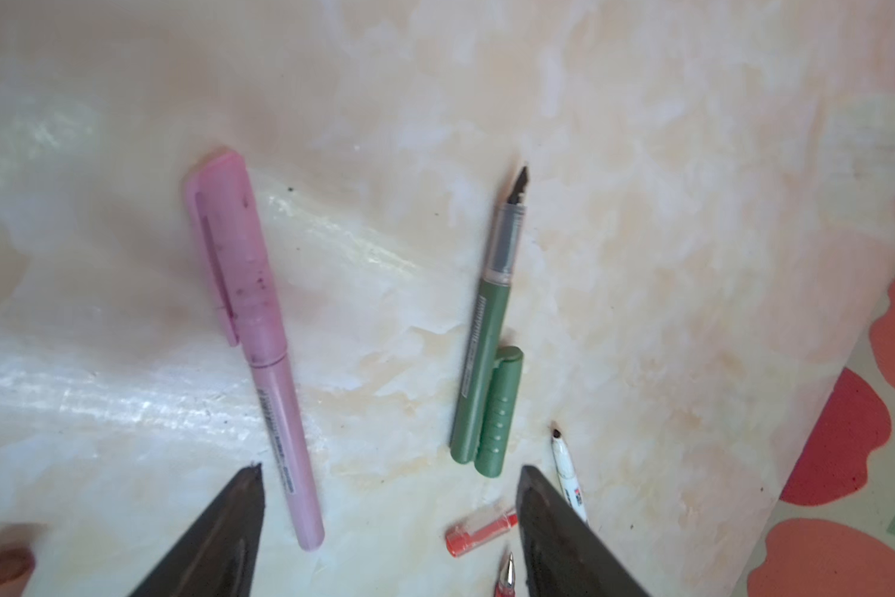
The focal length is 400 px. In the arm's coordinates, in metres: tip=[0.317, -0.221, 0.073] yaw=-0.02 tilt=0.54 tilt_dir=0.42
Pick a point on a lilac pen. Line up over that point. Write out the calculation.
Lilac pen: at (221, 197)
Where the gripper would land: (308, 372)
Gap right in the image: about -0.024 m
Gap up in the image: about 0.061 m
Image right, in the arm's axes = (cos(yaw), sin(yaw)) = (cos(-0.02), sin(-0.02)) = (1.000, -0.020)
Image up, in the arm's axes = (-sin(yaw), cos(yaw)) = (0.020, 1.000)
Move = gap right * image right + gap up * image up = -0.024 * (1.000, -0.020) + 0.061 * (0.020, 1.000) = (-0.023, 0.061) m
New position = tip + move = (0.317, -0.221) + (-0.023, 0.061) = (0.294, -0.160) m
Length of the move = sqrt((-0.023)^2 + 0.061^2) = 0.065 m
Already lined up (within 0.02 m)? 0.065 >= 0.02, so no
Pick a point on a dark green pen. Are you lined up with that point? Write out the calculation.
Dark green pen: at (511, 212)
Where the gripper would land: (308, 372)
Gap right in the image: about 0.081 m
Gap up in the image: about 0.049 m
Image right, in the arm's axes = (cos(yaw), sin(yaw)) = (cos(-0.02), sin(-0.02)) = (1.000, -0.020)
Image up, in the arm's axes = (-sin(yaw), cos(yaw)) = (0.020, 1.000)
Move = gap right * image right + gap up * image up = 0.081 * (1.000, -0.020) + 0.049 * (0.020, 1.000) = (0.082, 0.047) m
New position = tip + move = (0.317, -0.221) + (0.082, 0.047) = (0.399, -0.174) m
Length of the move = sqrt(0.082^2 + 0.047^2) = 0.095 m
Lined up (within 0.02 m)? 0.095 >= 0.02, so no
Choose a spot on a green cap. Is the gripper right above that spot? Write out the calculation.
Green cap: at (511, 359)
Where the gripper would land: (308, 372)
Gap right in the image: about 0.088 m
Gap up in the image: about -0.012 m (as if seen from straight overhead; perspective puts the point's pixel above the landing spot)
Image right, in the arm's axes = (cos(yaw), sin(yaw)) = (cos(-0.02), sin(-0.02)) = (1.000, -0.020)
Image up, in the arm's axes = (-sin(yaw), cos(yaw)) = (0.020, 1.000)
Move = gap right * image right + gap up * image up = 0.088 * (1.000, -0.020) + (-0.012) * (0.020, 1.000) = (0.088, -0.014) m
New position = tip + move = (0.317, -0.221) + (0.088, -0.014) = (0.405, -0.235) m
Length of the move = sqrt(0.088^2 + (-0.014)^2) = 0.089 m
Lined up (within 0.02 m)? 0.089 >= 0.02, so no
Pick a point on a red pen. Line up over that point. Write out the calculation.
Red pen: at (503, 593)
Where the gripper would land: (308, 372)
Gap right in the image: about 0.106 m
Gap up in the image: about -0.157 m
Image right, in the arm's axes = (cos(yaw), sin(yaw)) = (cos(-0.02), sin(-0.02)) = (1.000, -0.020)
Image up, in the arm's axes = (-sin(yaw), cos(yaw)) = (0.020, 1.000)
Move = gap right * image right + gap up * image up = 0.106 * (1.000, -0.020) + (-0.157) * (0.020, 1.000) = (0.103, -0.159) m
New position = tip + move = (0.317, -0.221) + (0.103, -0.159) = (0.420, -0.380) m
Length of the move = sqrt(0.103^2 + (-0.159)^2) = 0.189 m
Already lined up (within 0.02 m)? 0.189 >= 0.02, so no
